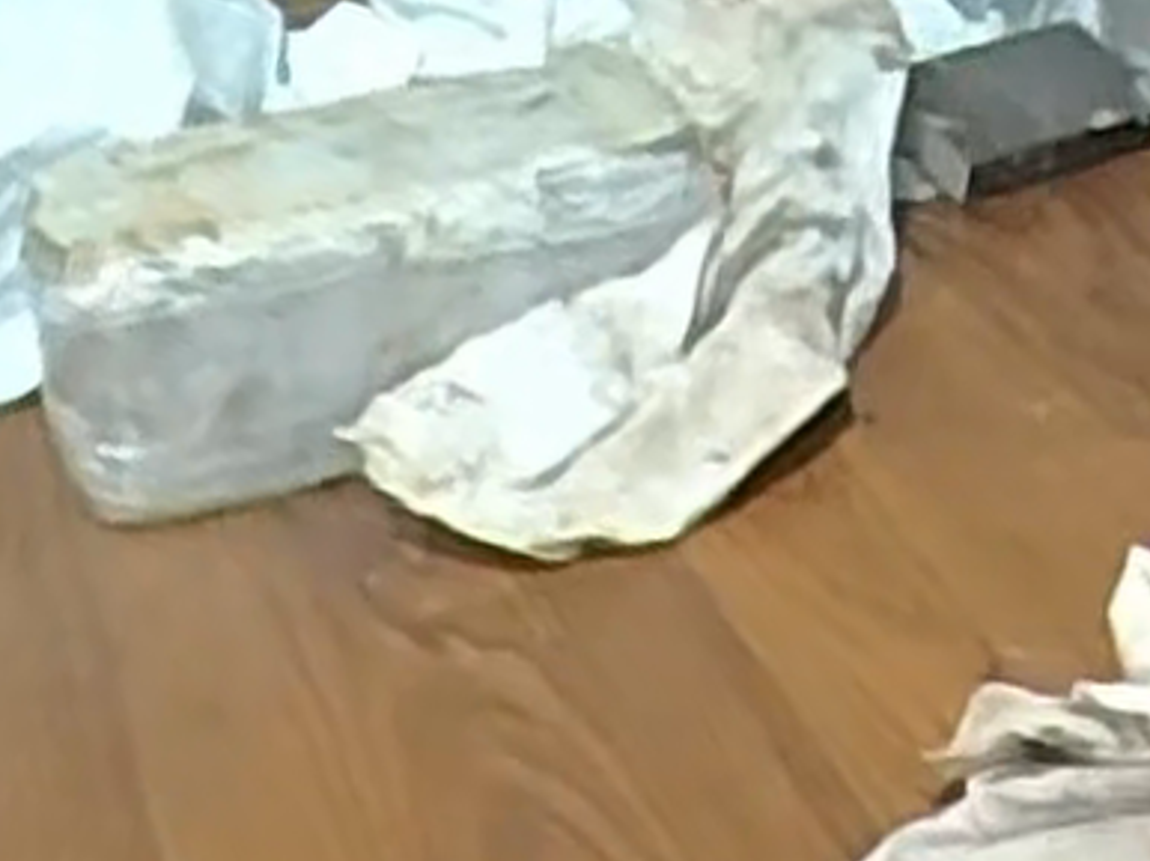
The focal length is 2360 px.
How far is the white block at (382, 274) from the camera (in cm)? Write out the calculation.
Edge pixels: (39, 356), (720, 209)
Physical size ≈ 24.9 cm
Apparent size = √((720 − 39)² + (356 − 209)²) = 697 px
Depth = focal length × physical size / apparent size = 2360 × 24.9 / 697 = 84.3 cm
